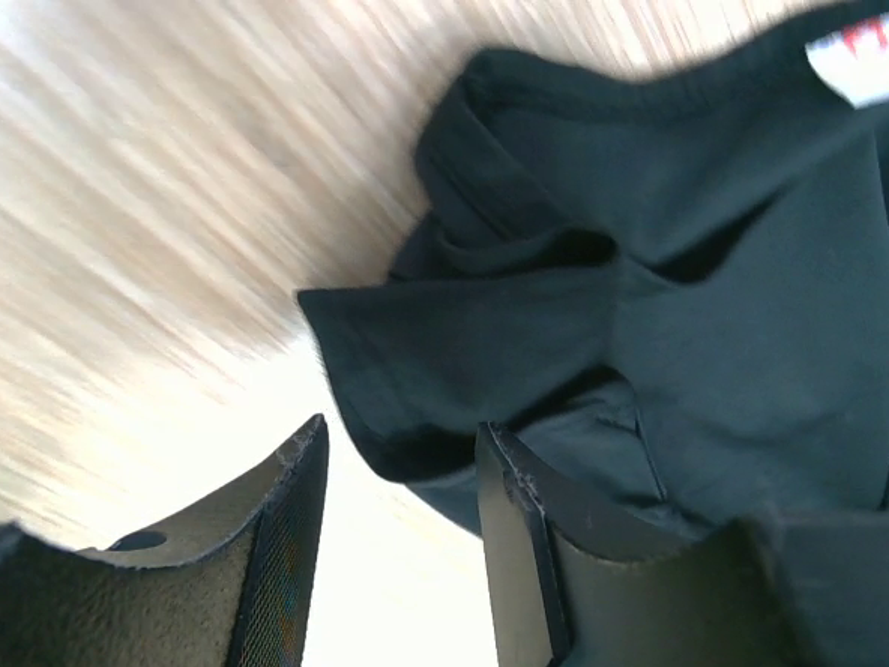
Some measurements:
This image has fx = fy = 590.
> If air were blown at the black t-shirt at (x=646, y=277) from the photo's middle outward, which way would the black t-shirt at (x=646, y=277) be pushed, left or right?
Right.
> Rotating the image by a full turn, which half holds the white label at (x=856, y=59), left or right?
Right.
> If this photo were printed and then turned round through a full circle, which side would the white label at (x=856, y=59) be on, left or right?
Right.
